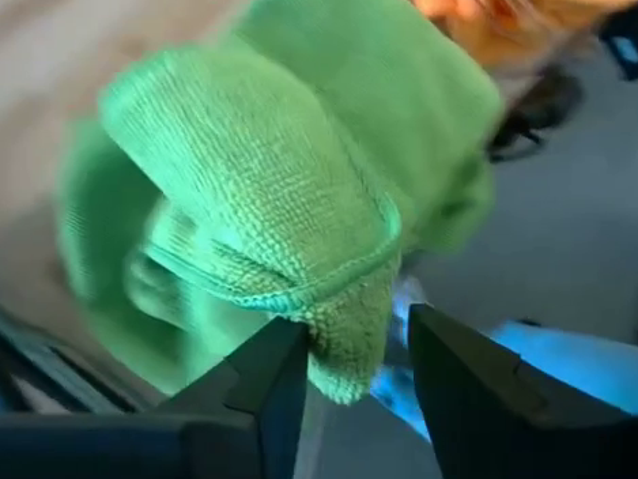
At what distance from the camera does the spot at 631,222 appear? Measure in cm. 184.6 centimeters
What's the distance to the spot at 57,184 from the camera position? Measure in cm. 29.2 centimeters
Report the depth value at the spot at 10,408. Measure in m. 0.200 meters
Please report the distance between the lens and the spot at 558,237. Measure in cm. 168.6 centimeters
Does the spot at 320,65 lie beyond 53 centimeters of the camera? No
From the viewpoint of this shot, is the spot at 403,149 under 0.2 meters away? No
